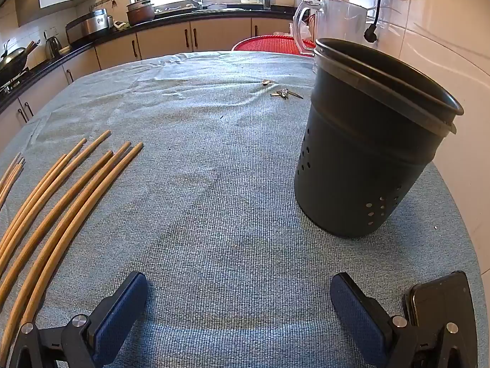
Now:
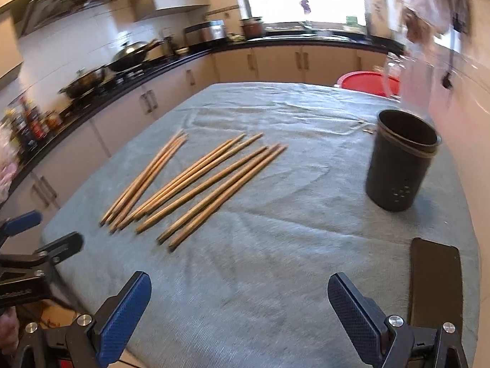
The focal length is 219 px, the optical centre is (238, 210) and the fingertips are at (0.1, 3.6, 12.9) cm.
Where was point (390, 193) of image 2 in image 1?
[362, 208]
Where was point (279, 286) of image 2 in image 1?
out of view
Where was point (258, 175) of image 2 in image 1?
[90, 218]
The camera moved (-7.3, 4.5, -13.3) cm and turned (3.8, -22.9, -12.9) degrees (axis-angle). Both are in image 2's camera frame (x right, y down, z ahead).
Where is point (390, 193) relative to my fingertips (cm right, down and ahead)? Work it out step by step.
Match in image 1: (362, 208)
Lens distortion: too large to triangulate
Estimated depth ≈ 20.4 cm
Right of the camera ≈ 17.3 cm
Down from the camera ≈ -2.0 cm
From the fingertips = (right, down, depth) − fingertips = (17.3, -2.0, 20.4) − (0.1, 3.6, 12.9) = (17.2, -5.6, 7.5) cm
Would closing now pinch that exact spot? no
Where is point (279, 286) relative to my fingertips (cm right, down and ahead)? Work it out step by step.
Match in image 1: out of view, so can't triangulate
Estimated depth ≈ 18.9 cm
Right of the camera ≈ 3.7 cm
Down from the camera ≈ 6.9 cm
From the fingertips = (right, down, depth) − fingertips = (3.7, 6.9, 18.9) − (0.1, 3.6, 12.9) = (3.6, 3.3, 6.0) cm
Would closing now pinch that exact spot? no
